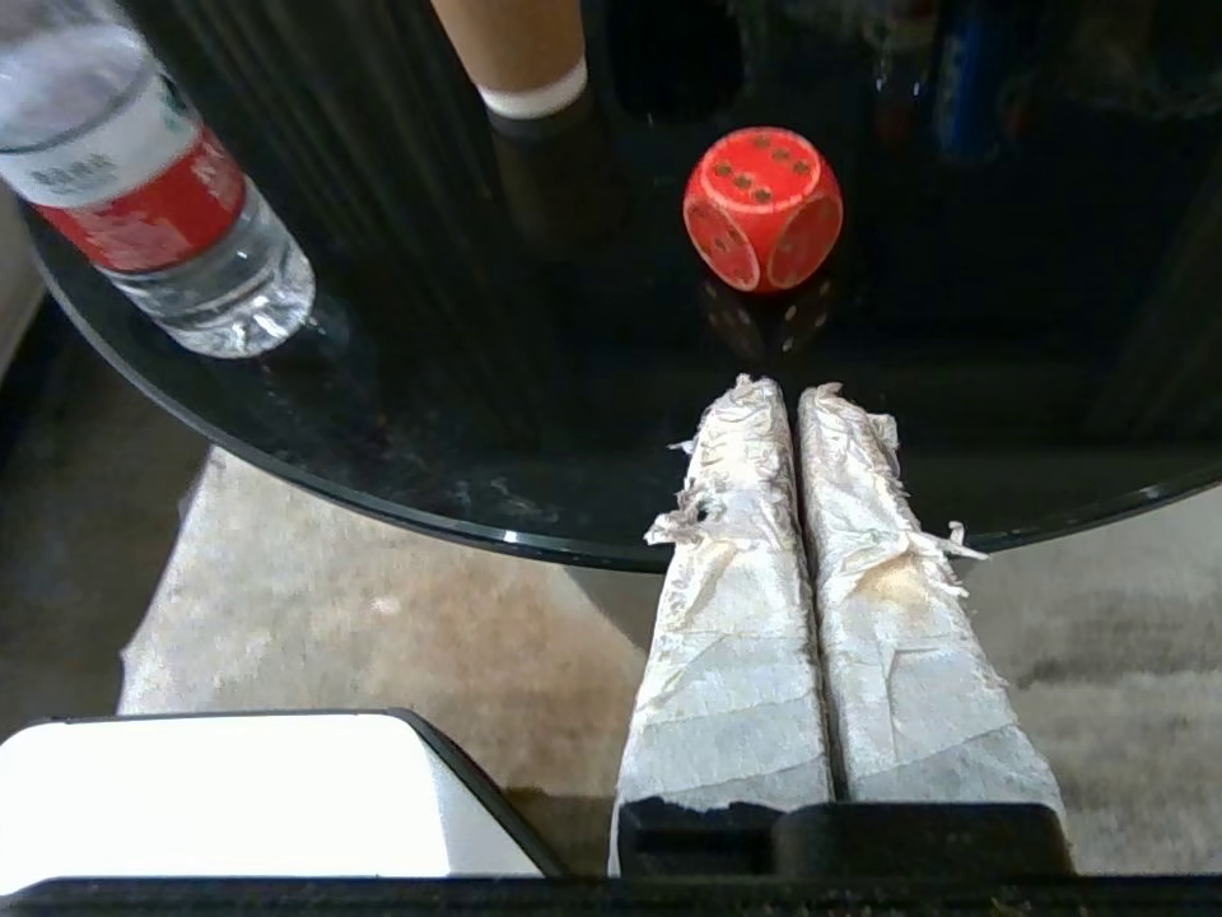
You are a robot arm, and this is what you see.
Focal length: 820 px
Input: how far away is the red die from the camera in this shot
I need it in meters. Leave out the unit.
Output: 0.315
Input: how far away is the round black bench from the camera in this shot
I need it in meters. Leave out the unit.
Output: 0.318
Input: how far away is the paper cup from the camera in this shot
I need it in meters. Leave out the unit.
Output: 0.398
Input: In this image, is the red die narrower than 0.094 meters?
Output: yes
